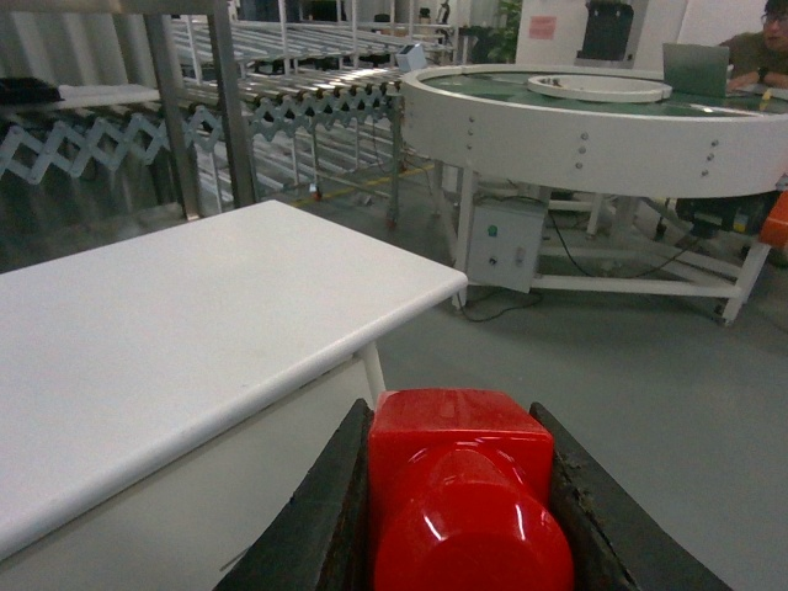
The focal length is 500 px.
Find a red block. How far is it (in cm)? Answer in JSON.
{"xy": [461, 461], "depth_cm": 7.5}
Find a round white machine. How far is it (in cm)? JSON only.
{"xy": [474, 117], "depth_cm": 166.9}
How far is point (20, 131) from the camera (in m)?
1.449
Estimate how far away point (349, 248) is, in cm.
80.1
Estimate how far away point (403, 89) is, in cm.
204.2
